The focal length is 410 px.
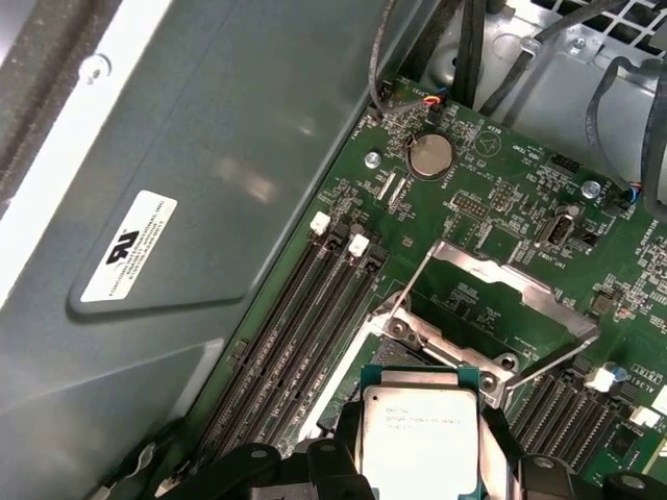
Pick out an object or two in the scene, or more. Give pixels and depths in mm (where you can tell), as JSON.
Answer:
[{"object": "cpu cover", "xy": [513, 286]}, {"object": "grey case wall", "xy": [208, 157], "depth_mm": 109}, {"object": "coin battery", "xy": [429, 157], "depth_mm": 192}]

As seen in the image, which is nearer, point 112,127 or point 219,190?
point 112,127

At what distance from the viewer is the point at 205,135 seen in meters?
0.102

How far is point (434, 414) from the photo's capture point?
146 mm

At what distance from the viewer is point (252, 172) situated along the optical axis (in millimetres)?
138

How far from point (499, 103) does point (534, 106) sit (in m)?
0.017

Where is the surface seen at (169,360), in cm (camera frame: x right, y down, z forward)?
(-6.4, 4.1, 16.2)

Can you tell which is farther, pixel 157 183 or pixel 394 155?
pixel 394 155

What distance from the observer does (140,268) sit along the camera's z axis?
10.8cm

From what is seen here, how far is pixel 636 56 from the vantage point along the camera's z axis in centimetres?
19.3

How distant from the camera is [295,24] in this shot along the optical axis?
0.368 ft

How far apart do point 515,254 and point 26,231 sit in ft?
0.599

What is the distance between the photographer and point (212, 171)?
0.375ft

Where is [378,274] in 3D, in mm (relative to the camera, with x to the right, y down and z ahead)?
(23, 8, 197)

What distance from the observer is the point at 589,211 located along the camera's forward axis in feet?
0.606

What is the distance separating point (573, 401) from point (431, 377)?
7.2 centimetres
